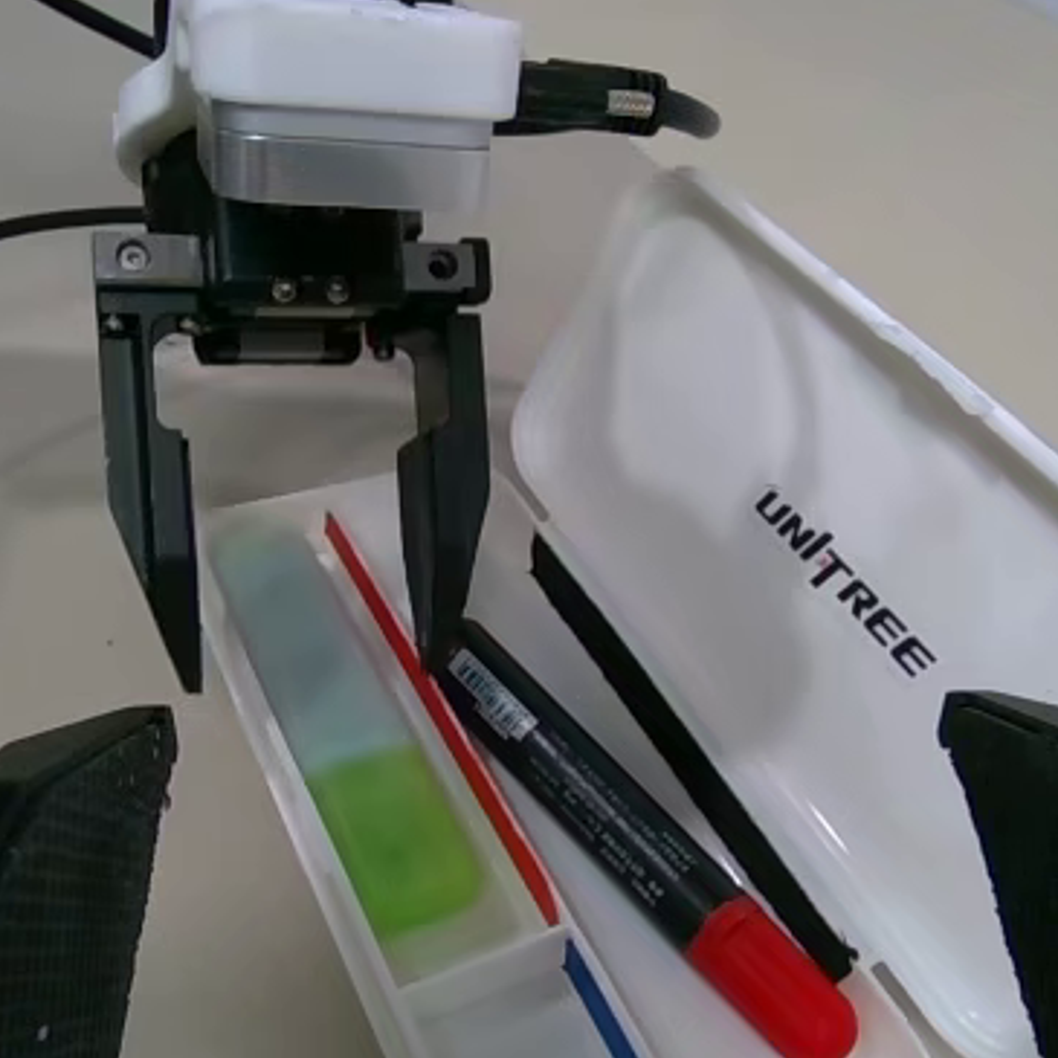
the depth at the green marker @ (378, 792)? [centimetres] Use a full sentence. The camera is separated from the green marker @ (378, 792) by 23.4 centimetres.
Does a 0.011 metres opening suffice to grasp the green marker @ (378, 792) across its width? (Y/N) N
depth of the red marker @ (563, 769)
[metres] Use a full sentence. The distance from the camera to the red marker @ (563, 769) is 0.235 metres.
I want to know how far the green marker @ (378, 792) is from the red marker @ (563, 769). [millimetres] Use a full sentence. A string stretched from the green marker @ (378, 792) to the red marker @ (563, 769) would measure 38 millimetres.
